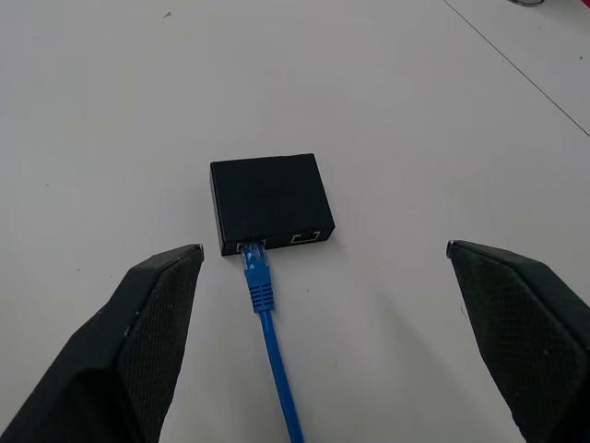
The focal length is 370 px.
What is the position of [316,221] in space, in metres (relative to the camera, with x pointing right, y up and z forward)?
(0.012, 0.000, 0.173)

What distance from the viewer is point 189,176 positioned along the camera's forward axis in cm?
19.2

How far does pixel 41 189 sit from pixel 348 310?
0.519 feet

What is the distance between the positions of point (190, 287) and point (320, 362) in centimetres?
8.8

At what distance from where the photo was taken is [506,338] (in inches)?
2.99

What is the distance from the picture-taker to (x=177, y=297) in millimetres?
83

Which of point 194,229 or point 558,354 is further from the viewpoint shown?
point 194,229

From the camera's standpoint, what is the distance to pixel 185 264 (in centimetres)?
8.9

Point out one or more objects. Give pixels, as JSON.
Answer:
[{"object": "blue Ethernet cable", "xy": [274, 345]}]

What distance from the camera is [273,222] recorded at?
169 mm

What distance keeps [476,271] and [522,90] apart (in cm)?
26.9

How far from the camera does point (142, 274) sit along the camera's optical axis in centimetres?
7.4

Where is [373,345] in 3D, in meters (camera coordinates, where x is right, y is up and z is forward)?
(0.038, -0.057, 0.166)

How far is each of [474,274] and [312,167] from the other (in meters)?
0.110

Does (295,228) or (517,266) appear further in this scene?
(295,228)

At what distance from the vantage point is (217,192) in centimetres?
17.1

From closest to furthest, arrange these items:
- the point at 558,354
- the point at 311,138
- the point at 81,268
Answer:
the point at 558,354 → the point at 81,268 → the point at 311,138

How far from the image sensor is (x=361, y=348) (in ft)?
0.541
